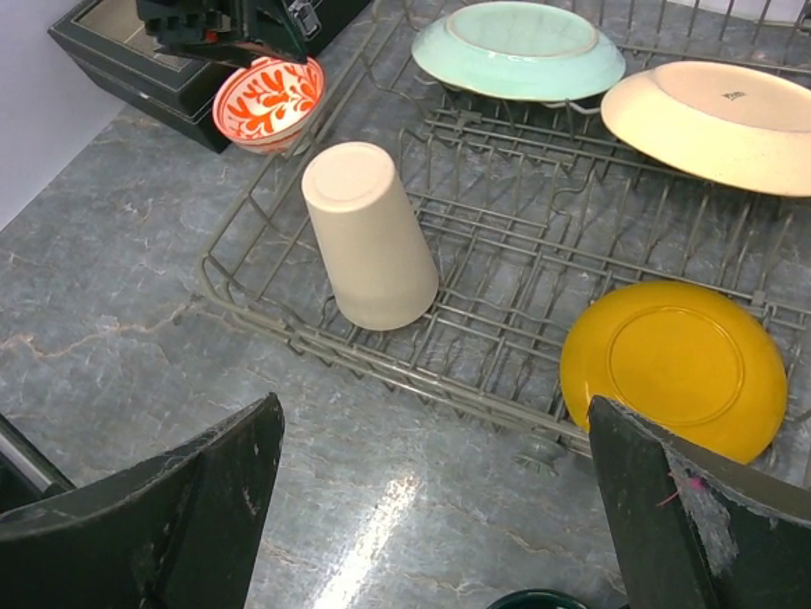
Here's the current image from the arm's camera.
> Need the left-right offset of the tan plate @ column 736, row 125 wrt the fingertips. Answer in cm. Round it. Digits only. Positive means right.
+20
> The distance from the gripper fingertips to the yellow plate @ column 668, row 348 is what, in cm? Round it. Digits only.
28
